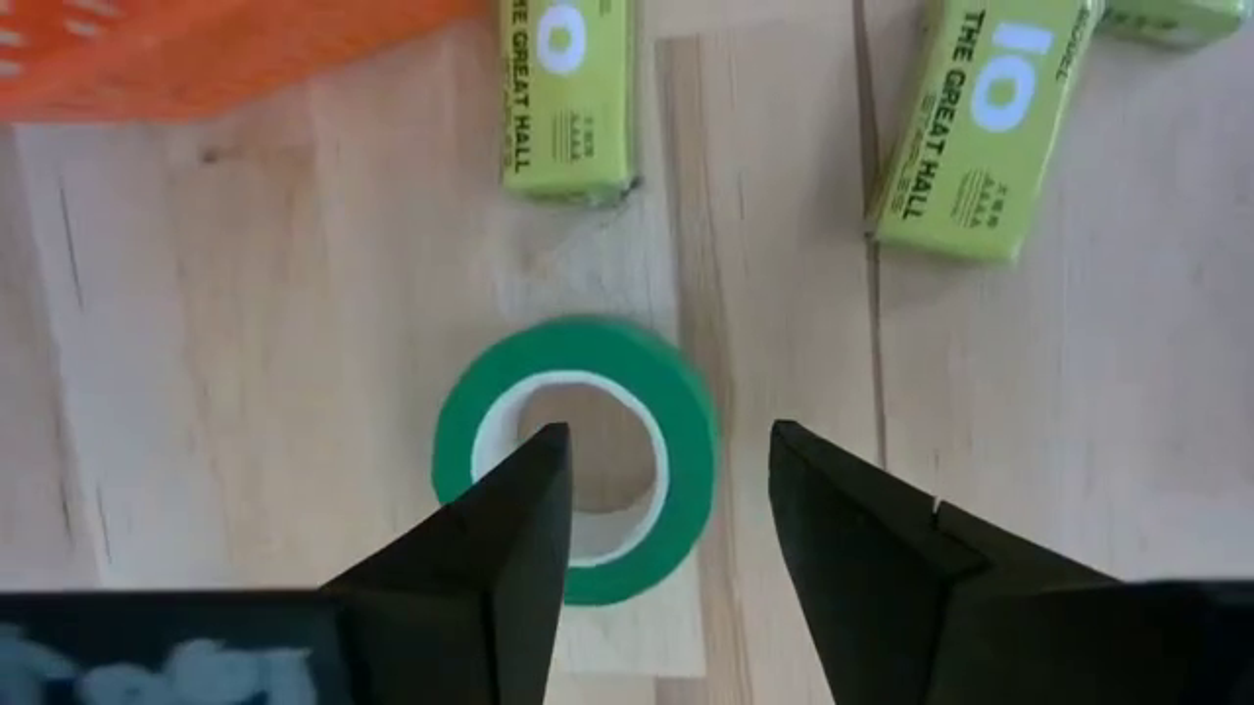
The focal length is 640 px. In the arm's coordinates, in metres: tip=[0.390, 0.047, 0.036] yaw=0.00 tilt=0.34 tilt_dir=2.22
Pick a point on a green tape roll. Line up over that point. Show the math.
Green tape roll: at (602, 353)
Where the gripper would land: (697, 434)
Gap right in the image ≈ -0.020 m
Gap up in the image ≈ 0.016 m
Image right, in the arm's axes = (cos(yaw), sin(yaw)) = (cos(0.00), sin(0.00)) = (1.000, 0.000)
Image up, in the arm's axes = (-sin(yaw), cos(yaw)) = (0.000, 1.000)
Move = gap right * image right + gap up * image up = -0.020 * (1.000, 0.000) + 0.016 * (0.000, 1.000) = (-0.020, 0.016) m
New position = tip + move = (0.390, 0.047) + (-0.020, 0.016) = (0.370, 0.063) m
Distance to move = sqrt((-0.020)^2 + 0.016^2) = 0.026 m
Lined up already (within 0.02 m)? 0.026 >= 0.02, so no
